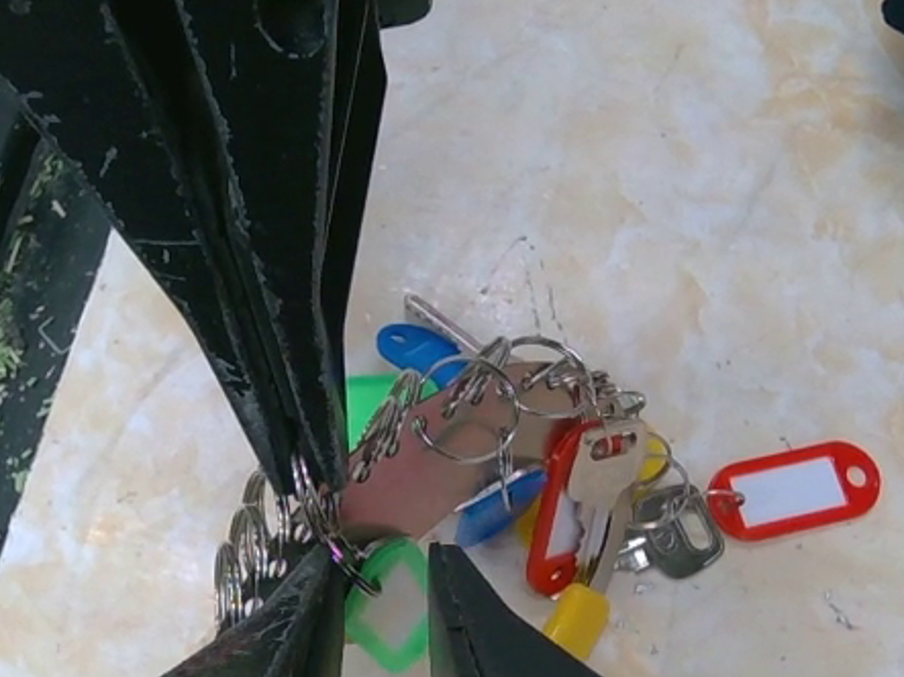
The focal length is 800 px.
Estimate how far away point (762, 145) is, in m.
0.249
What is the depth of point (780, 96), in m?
0.253
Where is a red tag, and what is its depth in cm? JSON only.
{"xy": [825, 484], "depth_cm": 22.0}
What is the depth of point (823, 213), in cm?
24.2
